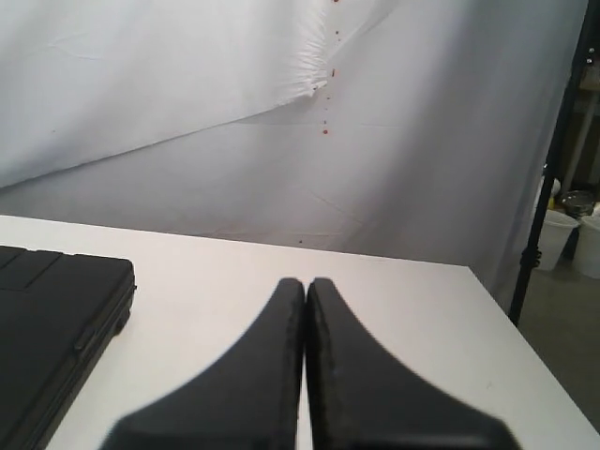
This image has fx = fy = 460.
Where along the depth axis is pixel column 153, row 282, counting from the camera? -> 58.1 centimetres
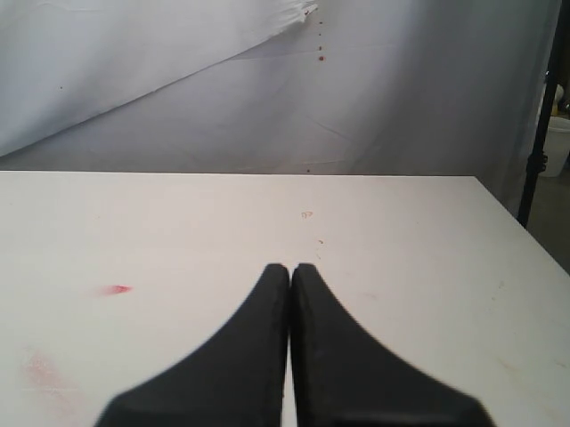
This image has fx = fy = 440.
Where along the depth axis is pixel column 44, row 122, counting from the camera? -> 94.6 centimetres
